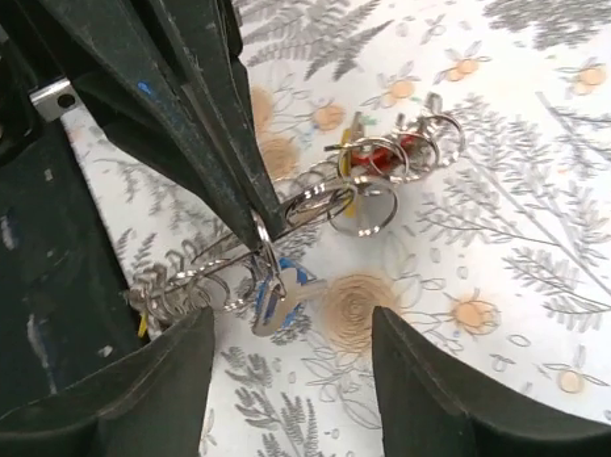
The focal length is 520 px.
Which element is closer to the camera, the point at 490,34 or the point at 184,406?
the point at 184,406

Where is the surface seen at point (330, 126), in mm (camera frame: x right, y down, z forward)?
(14, -58, 301)

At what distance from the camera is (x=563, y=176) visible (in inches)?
9.73

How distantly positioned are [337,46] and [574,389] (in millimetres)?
228

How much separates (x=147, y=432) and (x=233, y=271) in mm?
200

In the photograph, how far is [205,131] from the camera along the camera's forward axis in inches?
5.55

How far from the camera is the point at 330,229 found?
278 millimetres

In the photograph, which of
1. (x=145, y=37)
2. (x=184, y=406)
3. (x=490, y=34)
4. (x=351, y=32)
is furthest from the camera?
(x=351, y=32)

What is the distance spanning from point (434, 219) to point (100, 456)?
0.718ft

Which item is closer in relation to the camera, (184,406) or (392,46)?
(184,406)

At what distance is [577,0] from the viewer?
0.909ft

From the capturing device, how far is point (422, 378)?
9.1 cm

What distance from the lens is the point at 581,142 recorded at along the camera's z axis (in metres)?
0.250

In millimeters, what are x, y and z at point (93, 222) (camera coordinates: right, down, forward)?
(-140, -4, 339)

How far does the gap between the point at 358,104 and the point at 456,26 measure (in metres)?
0.070

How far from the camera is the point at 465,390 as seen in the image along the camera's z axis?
0.085 m

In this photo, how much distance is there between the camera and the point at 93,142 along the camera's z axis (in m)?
0.363

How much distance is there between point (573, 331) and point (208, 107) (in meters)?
0.182

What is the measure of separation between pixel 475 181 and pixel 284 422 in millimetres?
152

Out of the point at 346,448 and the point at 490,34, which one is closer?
the point at 346,448

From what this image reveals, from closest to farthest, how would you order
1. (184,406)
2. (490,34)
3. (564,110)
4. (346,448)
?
(184,406), (346,448), (564,110), (490,34)

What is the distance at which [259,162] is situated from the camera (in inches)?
5.85

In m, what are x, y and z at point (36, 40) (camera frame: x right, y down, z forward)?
(-0.081, -0.057, 0.156)
